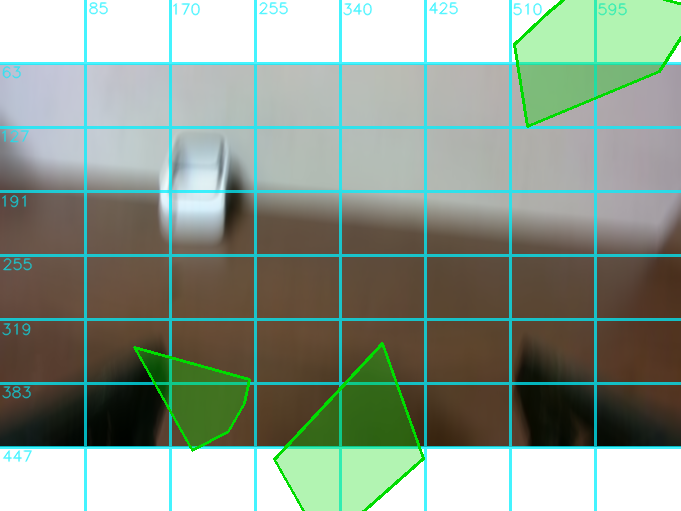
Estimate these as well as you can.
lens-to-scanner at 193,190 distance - 47 cm
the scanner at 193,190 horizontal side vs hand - Left
